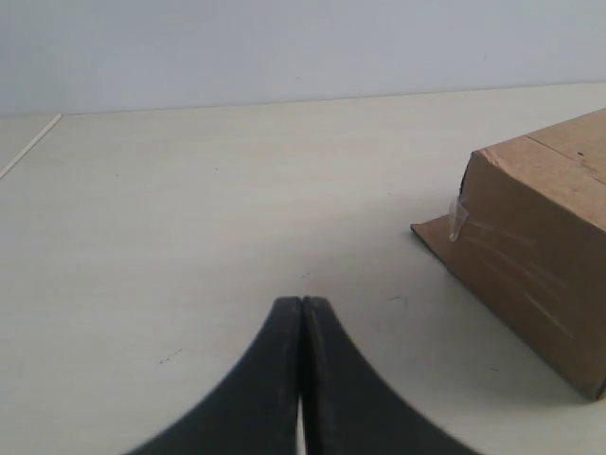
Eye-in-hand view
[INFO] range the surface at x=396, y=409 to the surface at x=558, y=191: 10 inches
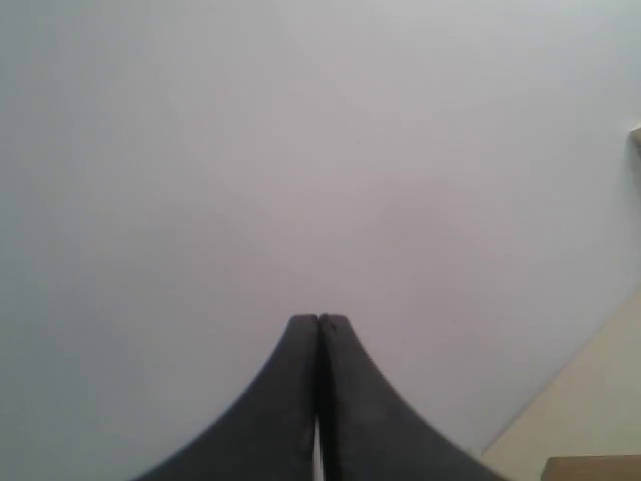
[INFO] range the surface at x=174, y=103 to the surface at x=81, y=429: 19 inches
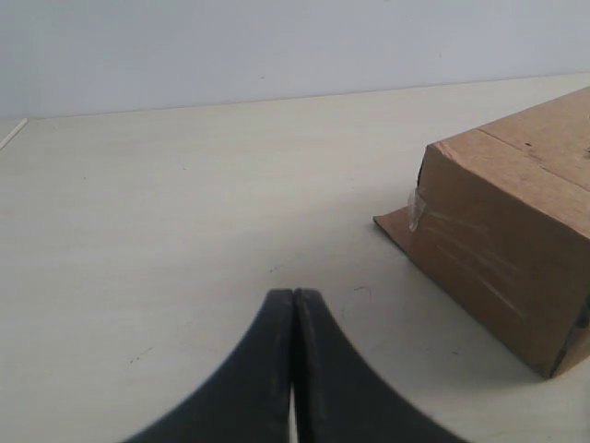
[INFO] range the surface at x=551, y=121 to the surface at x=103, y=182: 17 inches
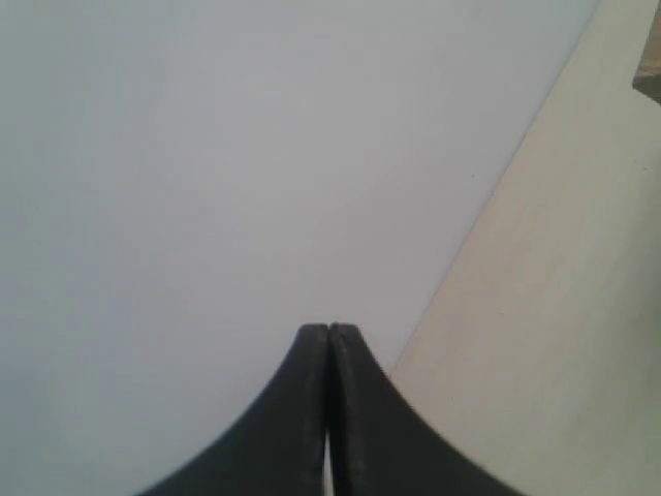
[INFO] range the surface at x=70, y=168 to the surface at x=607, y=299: 23 inches
